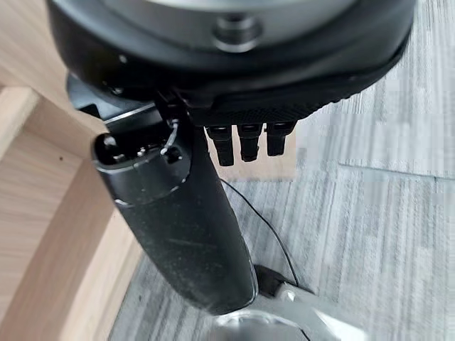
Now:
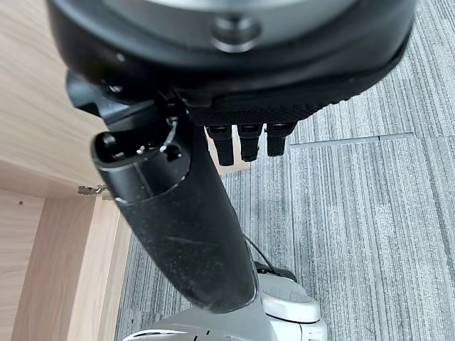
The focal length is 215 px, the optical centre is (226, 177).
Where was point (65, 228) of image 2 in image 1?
[95, 192]
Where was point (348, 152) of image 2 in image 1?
[397, 185]
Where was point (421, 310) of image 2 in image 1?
out of view
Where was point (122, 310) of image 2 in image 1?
[133, 283]
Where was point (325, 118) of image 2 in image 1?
[379, 145]
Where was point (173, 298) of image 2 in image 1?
hidden
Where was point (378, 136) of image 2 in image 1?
[432, 176]
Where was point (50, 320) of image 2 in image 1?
[62, 277]
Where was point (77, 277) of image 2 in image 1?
[97, 242]
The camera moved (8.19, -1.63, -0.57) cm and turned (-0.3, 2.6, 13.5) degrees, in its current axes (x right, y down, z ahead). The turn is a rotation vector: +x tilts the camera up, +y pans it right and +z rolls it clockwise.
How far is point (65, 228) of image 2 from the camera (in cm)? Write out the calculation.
Match in image 1: (95, 192)
Lens distortion: small
Without the rotation = (95, 192) rotated by (0.3, -2.6, -13.5) degrees = (89, 223)
Disparity in x = 89 - 65 = 24 px
Pixels from centre = 89 - 226 = -137 px
Depth = (focal length * move right - pixels from centre * move ahead) / disparity = (215 * 8.19 - (-137) * (-0.57)) / 24 = (1760.85 - 78.09) / 24 = 1682.76 / 24 = 70.1 cm
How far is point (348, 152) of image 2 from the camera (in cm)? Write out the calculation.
Match in image 1: (397, 185)
Lens distortion: small
Without the rotation = (397, 185) rotated by (0.3, -2.6, -13.5) degrees = (379, 146)
Disparity in x = 379 - 348 = 31 px
Pixels from centre = 379 - 226 = 153 px
Depth = (focal length * move right - pixels from centre * move ahead) / disparity = (215 * 8.19 - 153 * (-0.57)) / 31 = (1760.85 - (-87.21)) / 31 = 1848.06 / 31 = 59.6 cm
